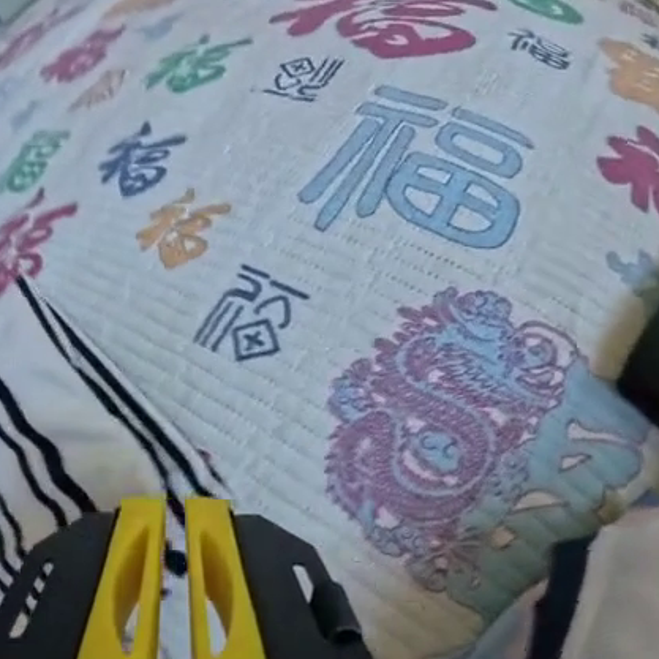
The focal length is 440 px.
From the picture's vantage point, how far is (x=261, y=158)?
321 mm

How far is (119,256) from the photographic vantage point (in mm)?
300

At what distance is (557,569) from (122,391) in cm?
24.2

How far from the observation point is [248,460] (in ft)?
0.726

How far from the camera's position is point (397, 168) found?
30.0cm

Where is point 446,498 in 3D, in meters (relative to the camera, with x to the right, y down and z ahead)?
(0.060, 0.075, 0.206)

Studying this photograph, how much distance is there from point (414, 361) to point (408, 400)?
0.022m

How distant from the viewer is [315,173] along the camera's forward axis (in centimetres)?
30.6

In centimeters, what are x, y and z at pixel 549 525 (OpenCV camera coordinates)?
(11.3, 8.2, 19.9)

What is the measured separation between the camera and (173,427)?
0.234 metres

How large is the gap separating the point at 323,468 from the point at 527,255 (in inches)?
6.77

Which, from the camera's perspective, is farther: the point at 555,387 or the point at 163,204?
the point at 163,204

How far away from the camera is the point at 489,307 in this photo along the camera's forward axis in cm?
25.0

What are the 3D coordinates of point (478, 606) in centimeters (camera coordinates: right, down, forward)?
(7.9, 11.9, 18.2)

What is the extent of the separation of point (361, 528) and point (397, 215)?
0.181 meters

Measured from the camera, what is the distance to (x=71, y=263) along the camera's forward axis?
0.307 meters

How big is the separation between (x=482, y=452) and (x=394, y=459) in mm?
45

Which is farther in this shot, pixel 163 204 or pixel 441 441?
pixel 163 204

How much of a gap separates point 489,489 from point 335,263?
0.147m

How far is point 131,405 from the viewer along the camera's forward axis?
242mm
